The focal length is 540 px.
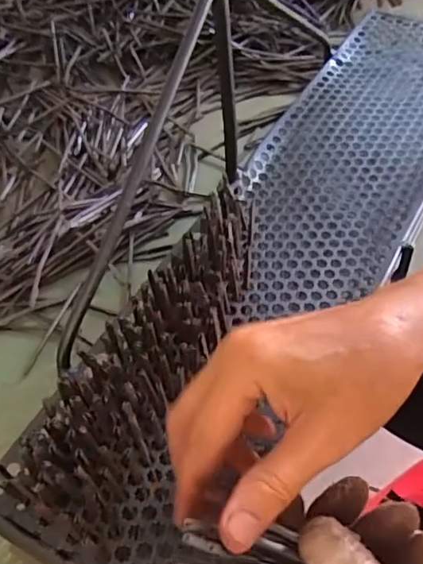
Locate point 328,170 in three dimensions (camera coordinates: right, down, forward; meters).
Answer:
(0.097, -0.088, 0.449)

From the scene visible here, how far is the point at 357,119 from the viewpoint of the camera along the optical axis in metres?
0.494

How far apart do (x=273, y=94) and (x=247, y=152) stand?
0.392ft

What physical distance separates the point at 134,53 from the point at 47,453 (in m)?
0.572

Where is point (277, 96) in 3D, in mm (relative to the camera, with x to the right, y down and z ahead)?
(79, -214, 664)

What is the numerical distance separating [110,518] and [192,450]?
0.081m

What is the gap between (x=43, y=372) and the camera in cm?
43.5

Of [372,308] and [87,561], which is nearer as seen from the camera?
[372,308]

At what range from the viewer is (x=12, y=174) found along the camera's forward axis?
58.2cm

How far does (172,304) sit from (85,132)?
33.9 cm

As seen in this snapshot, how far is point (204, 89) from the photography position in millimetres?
677

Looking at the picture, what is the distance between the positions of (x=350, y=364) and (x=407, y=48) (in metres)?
0.469

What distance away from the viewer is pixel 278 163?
1.495ft

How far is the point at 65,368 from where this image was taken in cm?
32.2

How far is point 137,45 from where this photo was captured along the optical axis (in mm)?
707

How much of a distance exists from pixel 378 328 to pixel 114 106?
0.513 metres

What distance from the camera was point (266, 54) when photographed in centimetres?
69.3

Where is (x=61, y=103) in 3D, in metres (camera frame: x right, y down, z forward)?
(-0.168, -0.197, 0.642)

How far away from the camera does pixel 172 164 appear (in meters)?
0.592
